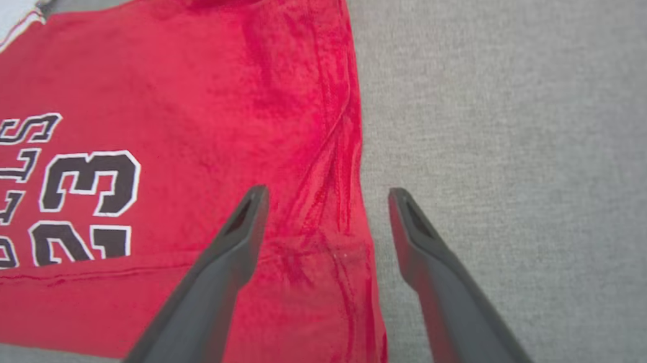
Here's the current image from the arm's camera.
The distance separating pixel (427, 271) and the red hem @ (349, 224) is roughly 8.4 cm.
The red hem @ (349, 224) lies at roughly 15.9 cm from the camera.
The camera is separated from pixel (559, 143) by 15.5 cm.
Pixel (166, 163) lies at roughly 18.9 cm from the camera.
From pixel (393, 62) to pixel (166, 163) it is 15.4 cm.
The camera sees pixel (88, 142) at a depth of 20.5 cm.
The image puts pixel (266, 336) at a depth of 15.9 cm.
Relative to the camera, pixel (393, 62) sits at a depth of 18.1 cm.
